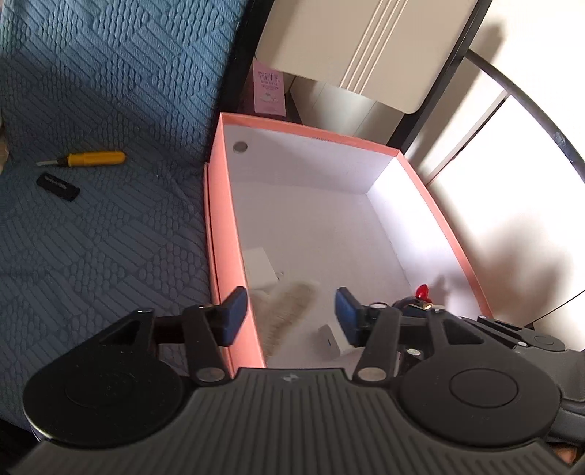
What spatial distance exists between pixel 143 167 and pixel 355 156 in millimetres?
328

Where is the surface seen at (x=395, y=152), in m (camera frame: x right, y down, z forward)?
(0.175, -0.130, 0.430)

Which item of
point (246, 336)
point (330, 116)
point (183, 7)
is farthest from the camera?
point (330, 116)

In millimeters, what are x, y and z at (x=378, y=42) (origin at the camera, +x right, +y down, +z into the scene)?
(118, -255, 296)

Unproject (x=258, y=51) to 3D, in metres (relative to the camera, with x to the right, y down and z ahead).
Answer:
(-0.040, -0.211, 0.274)

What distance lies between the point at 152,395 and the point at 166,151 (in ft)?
1.246

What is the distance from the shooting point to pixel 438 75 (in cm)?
35.6

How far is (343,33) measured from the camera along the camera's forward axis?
278mm

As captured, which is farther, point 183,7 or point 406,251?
point 406,251

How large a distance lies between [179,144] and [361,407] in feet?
1.262

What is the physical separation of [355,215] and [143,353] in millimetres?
433

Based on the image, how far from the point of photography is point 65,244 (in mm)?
245

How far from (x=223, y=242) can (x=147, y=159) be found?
21.9cm

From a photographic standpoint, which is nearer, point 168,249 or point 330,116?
point 168,249

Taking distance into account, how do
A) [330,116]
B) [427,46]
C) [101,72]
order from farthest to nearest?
[330,116], [427,46], [101,72]

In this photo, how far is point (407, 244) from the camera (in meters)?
0.421

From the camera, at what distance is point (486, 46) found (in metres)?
0.371

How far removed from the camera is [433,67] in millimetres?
340

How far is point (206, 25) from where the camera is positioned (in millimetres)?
233

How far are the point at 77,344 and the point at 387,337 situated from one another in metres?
0.280

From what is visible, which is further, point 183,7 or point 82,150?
point 82,150

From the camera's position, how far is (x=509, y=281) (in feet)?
1.204

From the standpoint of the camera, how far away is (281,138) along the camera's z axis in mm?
358
